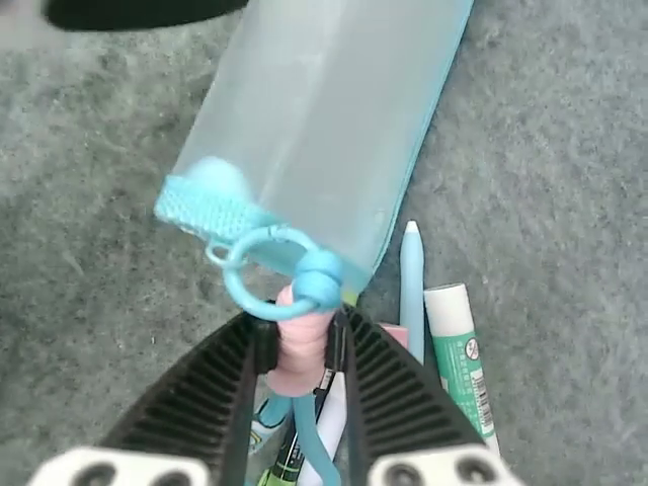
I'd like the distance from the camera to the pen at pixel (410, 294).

approx. 21.5 cm

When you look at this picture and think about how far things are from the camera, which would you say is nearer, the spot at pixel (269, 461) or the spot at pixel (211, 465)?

the spot at pixel (211, 465)

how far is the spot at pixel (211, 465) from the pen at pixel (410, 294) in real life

approx. 14.9 cm

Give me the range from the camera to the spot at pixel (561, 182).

approx. 24.2 cm

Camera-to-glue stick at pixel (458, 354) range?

approx. 20.7 cm

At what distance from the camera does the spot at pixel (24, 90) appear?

approx. 20.0 cm

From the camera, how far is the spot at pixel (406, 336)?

approx. 20.5 cm

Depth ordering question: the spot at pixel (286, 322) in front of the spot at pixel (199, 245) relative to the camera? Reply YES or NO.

YES

